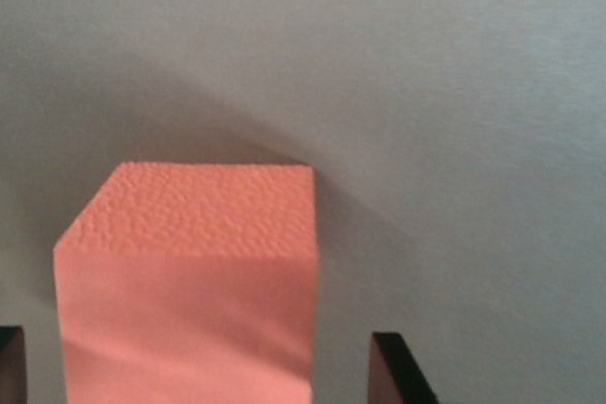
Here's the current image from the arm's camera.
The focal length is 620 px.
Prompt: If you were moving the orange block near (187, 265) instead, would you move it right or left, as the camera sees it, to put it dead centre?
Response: right

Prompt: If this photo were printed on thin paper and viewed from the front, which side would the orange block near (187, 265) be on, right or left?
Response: left

